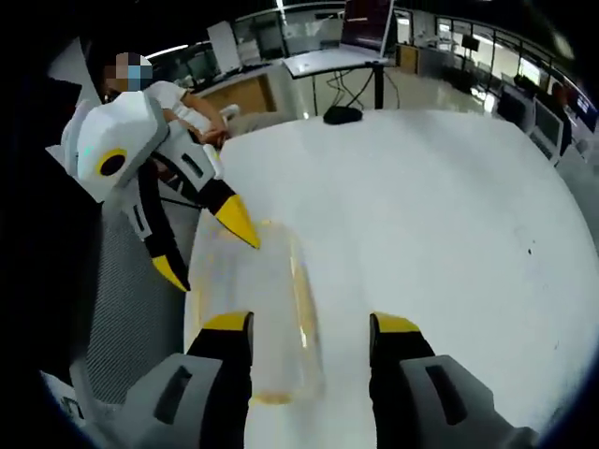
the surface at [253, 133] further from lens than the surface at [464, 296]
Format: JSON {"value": true}
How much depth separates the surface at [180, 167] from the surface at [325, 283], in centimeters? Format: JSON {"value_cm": 10}
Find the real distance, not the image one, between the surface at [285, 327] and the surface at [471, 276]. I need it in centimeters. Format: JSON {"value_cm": 25}
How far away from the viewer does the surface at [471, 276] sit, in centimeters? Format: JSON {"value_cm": 19}
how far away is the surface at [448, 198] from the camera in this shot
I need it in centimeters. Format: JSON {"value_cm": 27}
